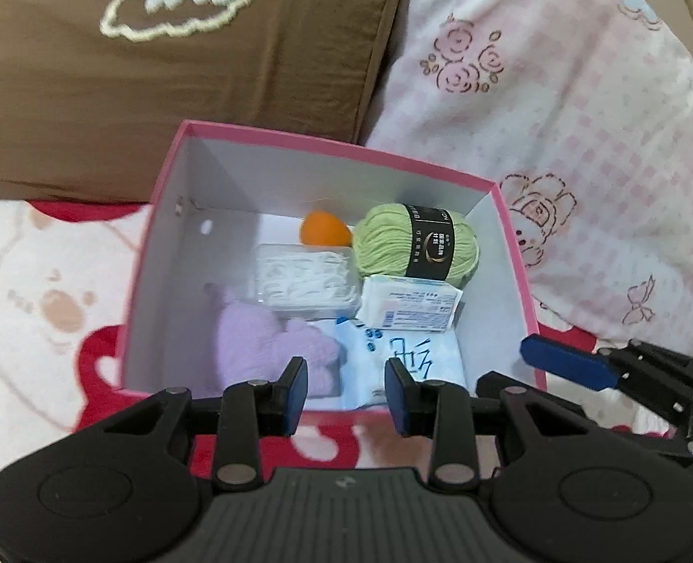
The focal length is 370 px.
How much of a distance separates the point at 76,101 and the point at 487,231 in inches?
15.49

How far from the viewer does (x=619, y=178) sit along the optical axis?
12.08 inches

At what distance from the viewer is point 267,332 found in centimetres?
25.4

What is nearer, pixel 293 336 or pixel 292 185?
pixel 293 336

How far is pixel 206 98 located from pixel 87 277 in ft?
0.582

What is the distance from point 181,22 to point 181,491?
1.034 feet

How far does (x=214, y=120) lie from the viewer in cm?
26.8

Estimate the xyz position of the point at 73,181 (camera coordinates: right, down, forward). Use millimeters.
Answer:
(-256, -93, 270)

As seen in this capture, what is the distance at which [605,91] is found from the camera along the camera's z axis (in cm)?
25.6

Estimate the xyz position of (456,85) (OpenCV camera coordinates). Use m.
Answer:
(0.097, -0.173, 0.285)

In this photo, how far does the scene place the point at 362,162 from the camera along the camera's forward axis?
29.0 cm

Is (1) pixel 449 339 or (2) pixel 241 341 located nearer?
(2) pixel 241 341

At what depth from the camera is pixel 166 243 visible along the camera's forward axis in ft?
0.754

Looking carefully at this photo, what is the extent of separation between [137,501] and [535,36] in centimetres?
36.8

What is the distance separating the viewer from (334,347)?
0.901ft

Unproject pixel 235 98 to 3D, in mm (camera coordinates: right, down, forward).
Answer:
(-88, -145, 261)

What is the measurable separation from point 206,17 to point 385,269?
0.260m

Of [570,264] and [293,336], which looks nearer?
[293,336]

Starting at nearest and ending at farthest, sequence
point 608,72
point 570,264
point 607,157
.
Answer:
1. point 608,72
2. point 607,157
3. point 570,264

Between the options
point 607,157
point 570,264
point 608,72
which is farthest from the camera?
point 570,264

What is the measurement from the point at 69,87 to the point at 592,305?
0.609 m

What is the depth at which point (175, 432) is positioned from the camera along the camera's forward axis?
7.3 centimetres

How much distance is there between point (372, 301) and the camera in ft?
1.001
